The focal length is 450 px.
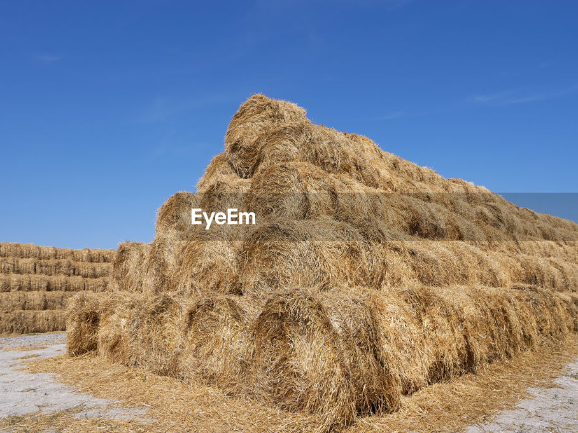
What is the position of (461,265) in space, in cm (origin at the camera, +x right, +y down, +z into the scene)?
(328, 93, 847)

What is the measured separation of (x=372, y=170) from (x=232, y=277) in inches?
157

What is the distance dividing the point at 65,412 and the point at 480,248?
8.72 meters

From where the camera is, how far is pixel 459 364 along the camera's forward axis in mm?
6192

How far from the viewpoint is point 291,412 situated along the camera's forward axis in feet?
15.7

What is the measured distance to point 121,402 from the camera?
19.3 ft

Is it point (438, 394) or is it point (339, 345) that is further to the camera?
point (438, 394)

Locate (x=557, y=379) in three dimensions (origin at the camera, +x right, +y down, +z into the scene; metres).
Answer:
(3.98, 2.43, 6.58)

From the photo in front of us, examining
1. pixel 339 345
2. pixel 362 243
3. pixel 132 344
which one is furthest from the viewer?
pixel 132 344

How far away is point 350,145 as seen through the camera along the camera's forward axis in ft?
30.0

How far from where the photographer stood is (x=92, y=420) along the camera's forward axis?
507cm

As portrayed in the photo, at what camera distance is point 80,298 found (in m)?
9.69

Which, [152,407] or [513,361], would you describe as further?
[513,361]

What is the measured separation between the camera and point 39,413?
545 cm

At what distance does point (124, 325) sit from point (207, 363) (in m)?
2.70

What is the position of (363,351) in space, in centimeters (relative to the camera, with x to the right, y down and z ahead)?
(77, 139, 460)

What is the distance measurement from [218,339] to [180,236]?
101 inches

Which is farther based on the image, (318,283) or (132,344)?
(132,344)

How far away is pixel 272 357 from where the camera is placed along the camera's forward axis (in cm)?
520

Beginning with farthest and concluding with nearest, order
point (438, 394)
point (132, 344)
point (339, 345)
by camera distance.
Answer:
point (132, 344) → point (438, 394) → point (339, 345)

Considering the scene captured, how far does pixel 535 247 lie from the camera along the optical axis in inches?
548

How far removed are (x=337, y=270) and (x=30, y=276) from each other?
17086mm

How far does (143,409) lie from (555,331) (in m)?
8.62
